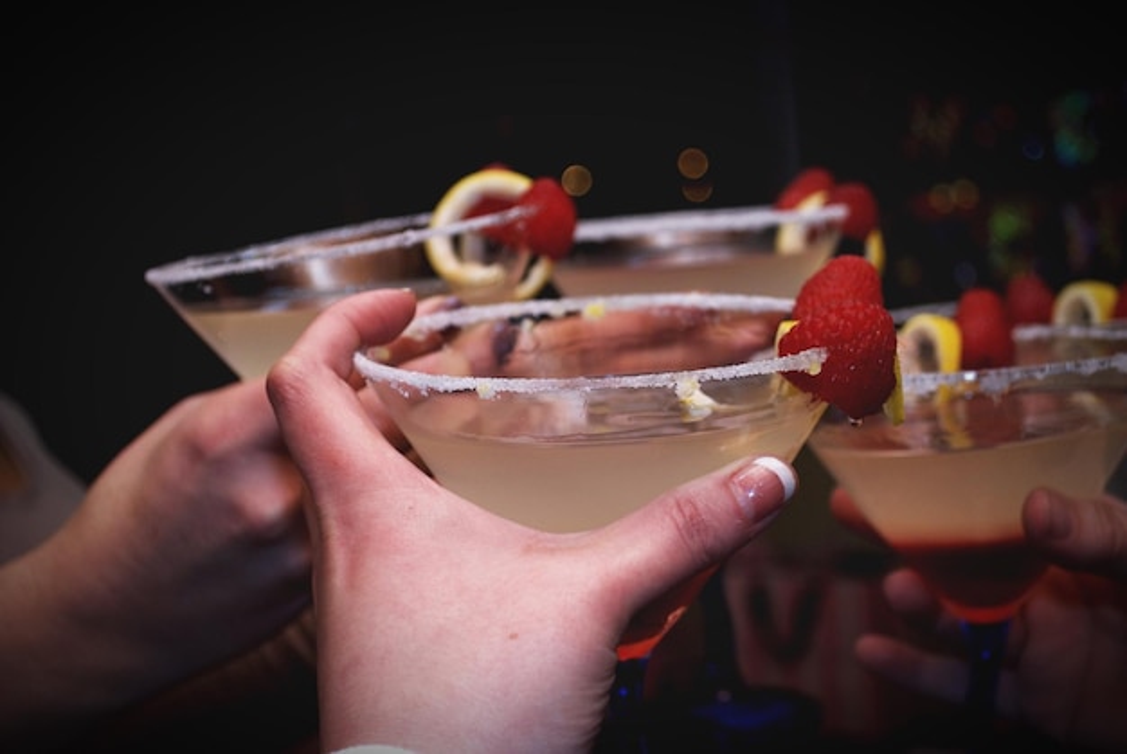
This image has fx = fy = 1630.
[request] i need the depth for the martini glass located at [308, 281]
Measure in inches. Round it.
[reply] Its depth is about 19 in.
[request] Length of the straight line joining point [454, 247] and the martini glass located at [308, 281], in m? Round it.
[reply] They're about 0.04 m apart.
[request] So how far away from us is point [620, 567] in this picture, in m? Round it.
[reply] The depth is 0.33 m.
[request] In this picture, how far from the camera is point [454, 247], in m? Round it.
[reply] Point [454, 247] sits about 0.48 m away.
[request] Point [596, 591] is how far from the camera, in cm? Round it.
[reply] The depth is 33 cm.
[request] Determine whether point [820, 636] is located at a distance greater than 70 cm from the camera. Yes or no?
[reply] No.
